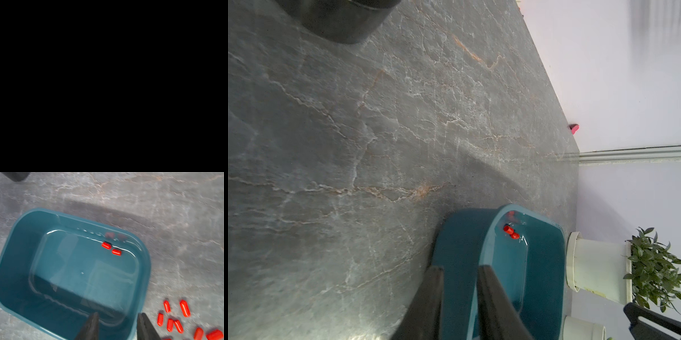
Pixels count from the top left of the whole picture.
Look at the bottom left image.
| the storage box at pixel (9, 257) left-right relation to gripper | left |
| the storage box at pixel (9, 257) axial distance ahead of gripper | 13.0 centimeters |
